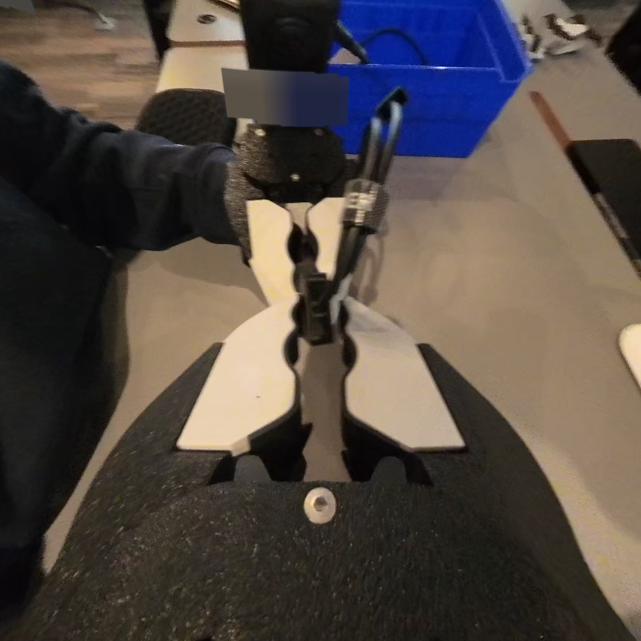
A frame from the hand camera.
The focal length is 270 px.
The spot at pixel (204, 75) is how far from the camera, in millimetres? about 429 mm
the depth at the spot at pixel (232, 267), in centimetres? about 30 cm
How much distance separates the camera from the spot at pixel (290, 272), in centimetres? about 16 cm
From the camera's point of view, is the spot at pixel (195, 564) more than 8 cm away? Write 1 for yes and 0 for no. 0
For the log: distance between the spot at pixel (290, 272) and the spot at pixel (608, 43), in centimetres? about 296 cm
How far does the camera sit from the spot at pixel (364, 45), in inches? about 16 in
